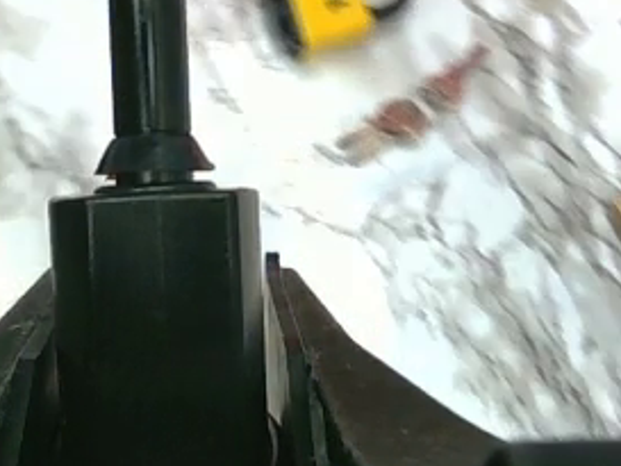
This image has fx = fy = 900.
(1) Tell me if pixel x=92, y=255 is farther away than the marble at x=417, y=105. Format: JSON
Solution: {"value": false}
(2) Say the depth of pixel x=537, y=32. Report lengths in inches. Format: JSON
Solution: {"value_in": 16.9}
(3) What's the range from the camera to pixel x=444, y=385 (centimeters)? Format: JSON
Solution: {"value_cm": 38.9}
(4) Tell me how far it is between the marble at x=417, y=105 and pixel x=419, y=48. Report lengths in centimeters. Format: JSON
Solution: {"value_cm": 2.9}
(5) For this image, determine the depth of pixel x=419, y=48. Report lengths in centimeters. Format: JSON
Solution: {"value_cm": 42.8}
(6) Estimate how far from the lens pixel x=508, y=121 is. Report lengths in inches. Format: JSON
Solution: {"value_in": 16.5}
